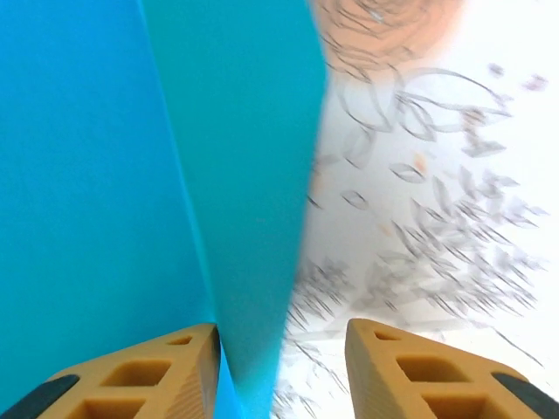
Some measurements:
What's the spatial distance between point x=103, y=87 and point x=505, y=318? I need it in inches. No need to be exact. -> 5 inches.
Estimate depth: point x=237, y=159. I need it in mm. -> 104 millimetres.
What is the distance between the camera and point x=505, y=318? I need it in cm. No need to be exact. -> 9 centimetres.
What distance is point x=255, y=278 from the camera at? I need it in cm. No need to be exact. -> 11 centimetres.
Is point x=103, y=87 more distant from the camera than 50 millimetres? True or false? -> True.
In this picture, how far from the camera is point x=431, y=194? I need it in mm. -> 92 millimetres.
